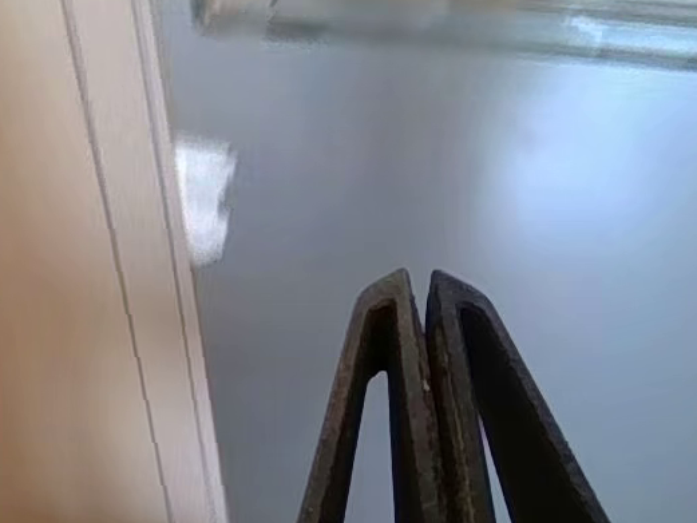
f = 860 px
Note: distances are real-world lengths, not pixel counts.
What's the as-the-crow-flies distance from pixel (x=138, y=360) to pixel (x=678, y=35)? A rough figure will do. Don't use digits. five hundred fifty-nine millimetres
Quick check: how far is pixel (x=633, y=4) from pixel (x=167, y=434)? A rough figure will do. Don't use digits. six hundred fifteen millimetres
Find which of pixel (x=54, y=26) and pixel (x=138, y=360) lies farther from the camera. pixel (x=138, y=360)
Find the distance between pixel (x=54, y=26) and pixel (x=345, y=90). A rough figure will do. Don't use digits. two hundred forty millimetres
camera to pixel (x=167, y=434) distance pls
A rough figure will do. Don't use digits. eight hundred ninety millimetres
